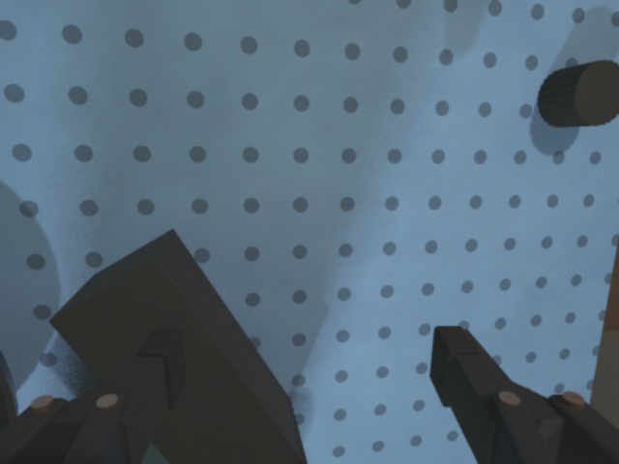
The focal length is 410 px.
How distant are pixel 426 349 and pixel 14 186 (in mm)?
233

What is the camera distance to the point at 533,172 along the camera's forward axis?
0.789 feet

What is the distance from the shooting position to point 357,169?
0.219 metres

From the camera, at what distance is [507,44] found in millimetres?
221

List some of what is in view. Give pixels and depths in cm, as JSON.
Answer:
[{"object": "block", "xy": [219, 357], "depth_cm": 16.6}, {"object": "cap", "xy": [580, 95], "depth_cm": 20.7}]

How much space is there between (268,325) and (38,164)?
0.445 ft

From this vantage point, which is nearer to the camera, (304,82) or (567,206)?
(304,82)

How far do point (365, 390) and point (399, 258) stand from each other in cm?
8.3

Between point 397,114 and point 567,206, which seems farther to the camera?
point 567,206

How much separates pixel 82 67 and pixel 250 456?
0.612 ft

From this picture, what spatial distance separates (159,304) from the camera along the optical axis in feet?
0.515

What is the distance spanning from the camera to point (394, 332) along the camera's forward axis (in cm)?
24.4

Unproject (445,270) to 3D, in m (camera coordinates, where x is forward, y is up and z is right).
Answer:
(0.242, -0.022, 0.080)

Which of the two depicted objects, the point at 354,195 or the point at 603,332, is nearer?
the point at 354,195

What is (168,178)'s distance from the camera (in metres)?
0.201

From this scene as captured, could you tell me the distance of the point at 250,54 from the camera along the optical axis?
7.74 inches

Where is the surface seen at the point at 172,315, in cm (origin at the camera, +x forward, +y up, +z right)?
(15.9, -3.2, -5.3)

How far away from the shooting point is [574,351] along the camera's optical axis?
10.81 inches
